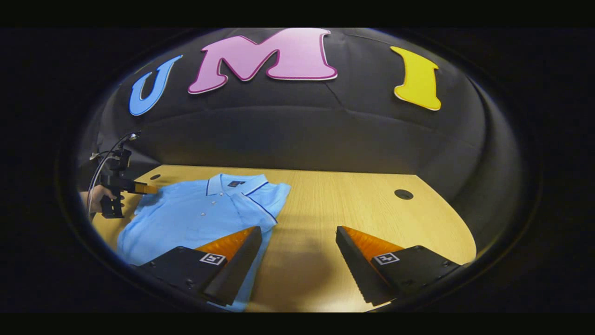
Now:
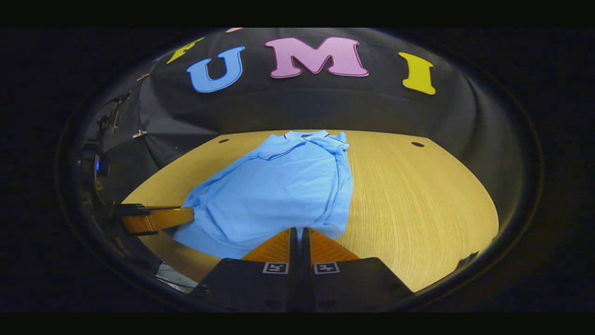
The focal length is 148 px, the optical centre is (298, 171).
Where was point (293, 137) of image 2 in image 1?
[214, 186]
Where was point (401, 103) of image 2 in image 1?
[387, 125]
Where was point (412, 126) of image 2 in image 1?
[399, 158]
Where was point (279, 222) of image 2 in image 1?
out of view
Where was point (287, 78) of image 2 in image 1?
[211, 94]
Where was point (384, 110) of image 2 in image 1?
[358, 138]
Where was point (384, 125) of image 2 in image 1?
[357, 160]
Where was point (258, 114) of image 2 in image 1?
[186, 144]
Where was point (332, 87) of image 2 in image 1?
[274, 103]
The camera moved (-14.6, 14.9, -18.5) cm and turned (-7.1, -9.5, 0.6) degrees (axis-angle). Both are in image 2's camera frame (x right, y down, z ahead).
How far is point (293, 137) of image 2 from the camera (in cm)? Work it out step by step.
Match in image 1: (214, 186)
Lens distortion: too large to triangulate
Estimated depth ≈ 58.2 cm
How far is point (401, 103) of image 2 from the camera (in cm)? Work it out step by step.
Match in image 1: (387, 125)
Lens distortion: too large to triangulate
Estimated depth ≈ 47.4 cm
